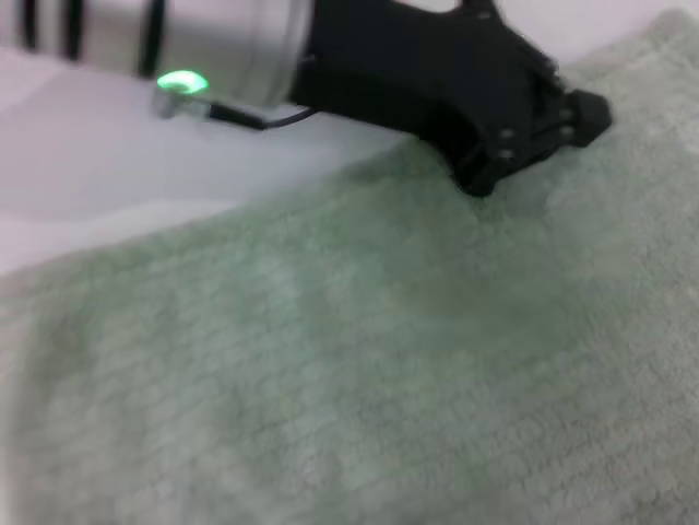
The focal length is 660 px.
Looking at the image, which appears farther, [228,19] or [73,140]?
[73,140]

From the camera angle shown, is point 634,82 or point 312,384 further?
point 634,82

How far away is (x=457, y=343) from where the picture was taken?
0.26 m

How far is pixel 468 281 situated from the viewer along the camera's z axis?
0.27m

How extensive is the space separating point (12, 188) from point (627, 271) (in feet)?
0.87

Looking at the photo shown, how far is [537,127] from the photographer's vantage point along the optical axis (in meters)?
0.27

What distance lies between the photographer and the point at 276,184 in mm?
295

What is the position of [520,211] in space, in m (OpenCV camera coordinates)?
(0.070, -0.023, 0.285)

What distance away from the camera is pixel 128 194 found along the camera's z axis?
0.29m

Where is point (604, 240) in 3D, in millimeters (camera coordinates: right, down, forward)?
(104, -10, 278)

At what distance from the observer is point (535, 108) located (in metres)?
0.27

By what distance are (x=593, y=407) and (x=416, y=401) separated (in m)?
0.07

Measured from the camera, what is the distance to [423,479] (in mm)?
238

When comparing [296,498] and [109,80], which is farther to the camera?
[109,80]

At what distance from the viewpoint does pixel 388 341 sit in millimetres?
261

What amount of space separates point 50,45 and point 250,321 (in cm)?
12.0

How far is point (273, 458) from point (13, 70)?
0.23 m

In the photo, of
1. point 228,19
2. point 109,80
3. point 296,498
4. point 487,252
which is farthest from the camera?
point 109,80

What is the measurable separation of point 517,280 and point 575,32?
0.14 meters

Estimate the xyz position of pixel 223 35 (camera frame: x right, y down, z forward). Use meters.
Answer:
(-0.041, -0.071, 0.206)

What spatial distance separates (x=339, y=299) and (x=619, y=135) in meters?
0.15

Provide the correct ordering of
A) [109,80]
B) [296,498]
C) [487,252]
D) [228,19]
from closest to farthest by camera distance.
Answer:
[228,19] → [296,498] → [487,252] → [109,80]

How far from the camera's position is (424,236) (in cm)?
28.1
